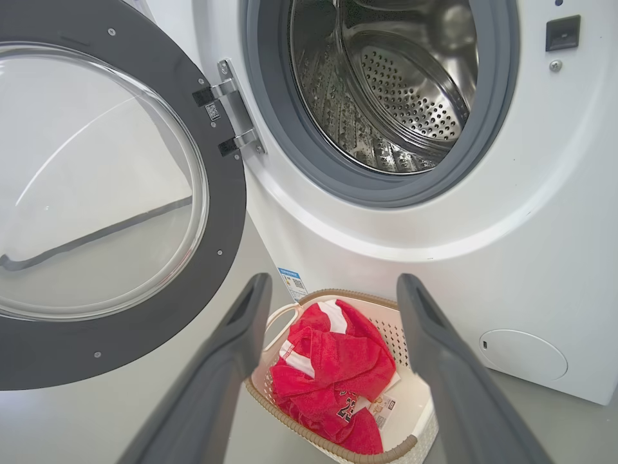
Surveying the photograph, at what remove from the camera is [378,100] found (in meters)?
0.576

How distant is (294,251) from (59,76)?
39.2 cm

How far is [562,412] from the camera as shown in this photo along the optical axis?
1.201 ft

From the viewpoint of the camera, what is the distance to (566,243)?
26.0 cm

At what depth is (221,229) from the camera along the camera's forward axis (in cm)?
45.1

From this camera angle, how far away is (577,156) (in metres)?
0.224

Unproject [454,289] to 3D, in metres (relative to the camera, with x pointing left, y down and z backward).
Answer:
(-0.181, 0.073, -0.377)

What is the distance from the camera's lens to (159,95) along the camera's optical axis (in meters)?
0.361

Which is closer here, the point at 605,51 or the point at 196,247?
the point at 605,51

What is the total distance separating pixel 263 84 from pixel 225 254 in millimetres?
240

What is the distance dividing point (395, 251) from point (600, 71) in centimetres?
27.9

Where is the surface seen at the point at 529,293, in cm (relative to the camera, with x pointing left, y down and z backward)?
(-23.5, 6.6, -31.4)

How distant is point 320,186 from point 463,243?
0.200 meters

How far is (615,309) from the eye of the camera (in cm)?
26.3

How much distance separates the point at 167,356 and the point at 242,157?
0.520 metres

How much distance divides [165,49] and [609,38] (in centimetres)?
40.7

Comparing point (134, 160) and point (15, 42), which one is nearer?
point (15, 42)

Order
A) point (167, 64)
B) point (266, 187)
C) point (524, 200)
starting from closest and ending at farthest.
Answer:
point (524, 200) < point (167, 64) < point (266, 187)

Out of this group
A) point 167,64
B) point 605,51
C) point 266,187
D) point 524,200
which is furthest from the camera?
point 266,187

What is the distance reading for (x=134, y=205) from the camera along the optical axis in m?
0.379

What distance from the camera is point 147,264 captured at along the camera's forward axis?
1.316 feet

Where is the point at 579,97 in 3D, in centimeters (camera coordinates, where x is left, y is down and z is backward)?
(-20.0, -9.9, -21.0)

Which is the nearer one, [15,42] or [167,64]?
[15,42]
